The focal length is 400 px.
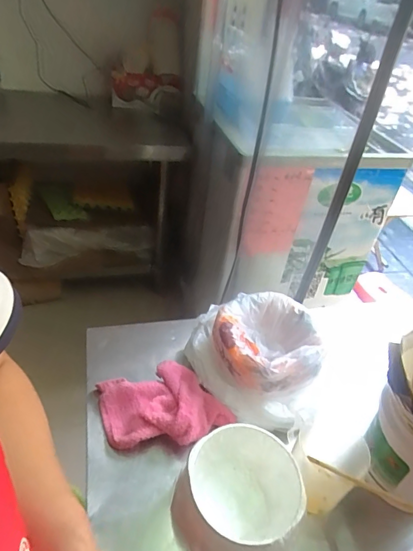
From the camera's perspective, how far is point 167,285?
6.228ft

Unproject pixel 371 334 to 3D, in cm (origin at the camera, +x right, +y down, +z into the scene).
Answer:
(72.9, 25.9, 174.8)

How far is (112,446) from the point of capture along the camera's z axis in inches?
23.95

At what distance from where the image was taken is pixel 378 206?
132.9 centimetres

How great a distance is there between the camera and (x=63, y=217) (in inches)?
71.57

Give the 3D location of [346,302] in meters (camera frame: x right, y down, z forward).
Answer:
(0.575, 0.110, 1.633)

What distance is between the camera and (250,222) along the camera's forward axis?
1245mm

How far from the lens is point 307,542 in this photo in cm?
59.5

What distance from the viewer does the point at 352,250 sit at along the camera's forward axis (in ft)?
4.88

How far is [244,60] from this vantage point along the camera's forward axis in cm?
105.5

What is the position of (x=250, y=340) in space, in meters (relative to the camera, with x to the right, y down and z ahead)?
(0.079, 0.118, 0.715)

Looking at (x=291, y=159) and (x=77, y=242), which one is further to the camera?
(x=77, y=242)

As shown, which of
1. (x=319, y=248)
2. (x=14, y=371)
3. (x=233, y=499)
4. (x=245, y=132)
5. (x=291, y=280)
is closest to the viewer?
(x=14, y=371)

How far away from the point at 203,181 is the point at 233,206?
203 mm

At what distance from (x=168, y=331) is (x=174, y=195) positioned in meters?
0.98

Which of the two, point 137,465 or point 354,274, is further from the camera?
point 354,274

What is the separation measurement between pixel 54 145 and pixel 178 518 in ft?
4.89

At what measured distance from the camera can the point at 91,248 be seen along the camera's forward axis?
6.337 ft

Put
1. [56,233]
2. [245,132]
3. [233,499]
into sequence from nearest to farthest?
[233,499] < [245,132] < [56,233]

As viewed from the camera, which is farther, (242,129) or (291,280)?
(291,280)

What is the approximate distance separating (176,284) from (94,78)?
926mm

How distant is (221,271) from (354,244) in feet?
1.70

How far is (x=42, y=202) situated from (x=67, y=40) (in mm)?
665
